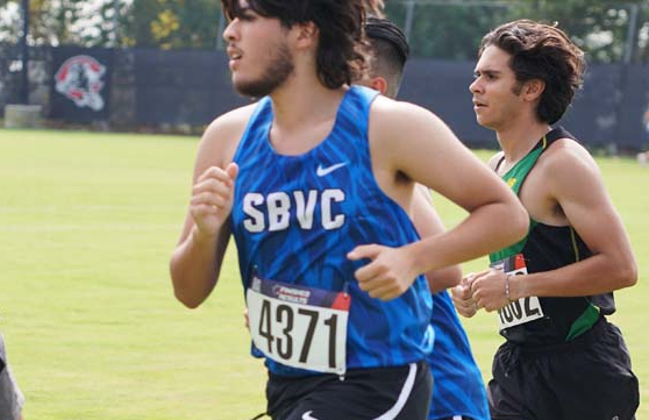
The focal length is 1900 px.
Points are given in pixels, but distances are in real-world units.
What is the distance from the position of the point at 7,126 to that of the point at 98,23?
438 cm

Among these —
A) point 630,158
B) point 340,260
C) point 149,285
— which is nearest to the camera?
point 340,260

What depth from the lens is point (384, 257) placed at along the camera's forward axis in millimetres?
4328

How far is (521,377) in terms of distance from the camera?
597 cm

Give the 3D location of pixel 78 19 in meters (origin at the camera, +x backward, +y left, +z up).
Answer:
(-56.25, 7.26, 5.64)

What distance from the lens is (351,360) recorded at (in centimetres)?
445

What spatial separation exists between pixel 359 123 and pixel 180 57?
49519 mm

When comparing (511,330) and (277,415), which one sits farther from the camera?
(511,330)

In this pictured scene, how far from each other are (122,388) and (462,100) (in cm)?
3883

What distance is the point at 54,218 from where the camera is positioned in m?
22.9

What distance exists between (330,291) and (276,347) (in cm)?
19

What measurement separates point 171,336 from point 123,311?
1315mm

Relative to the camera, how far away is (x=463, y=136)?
2057 inches

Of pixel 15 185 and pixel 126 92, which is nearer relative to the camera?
pixel 15 185

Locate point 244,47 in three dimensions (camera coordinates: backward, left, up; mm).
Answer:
(-4518, 189, 384)

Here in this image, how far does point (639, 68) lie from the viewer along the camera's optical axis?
50.3 meters

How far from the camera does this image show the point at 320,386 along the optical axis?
175 inches

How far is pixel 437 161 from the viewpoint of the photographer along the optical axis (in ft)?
14.6

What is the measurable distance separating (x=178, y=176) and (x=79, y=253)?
14194 millimetres

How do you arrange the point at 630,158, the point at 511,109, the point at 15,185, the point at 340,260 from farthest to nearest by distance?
1. the point at 630,158
2. the point at 15,185
3. the point at 511,109
4. the point at 340,260

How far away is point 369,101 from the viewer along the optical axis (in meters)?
4.57

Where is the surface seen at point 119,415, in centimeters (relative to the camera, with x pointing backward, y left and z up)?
(-1039, 113, -113)

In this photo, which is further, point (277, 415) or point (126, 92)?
point (126, 92)
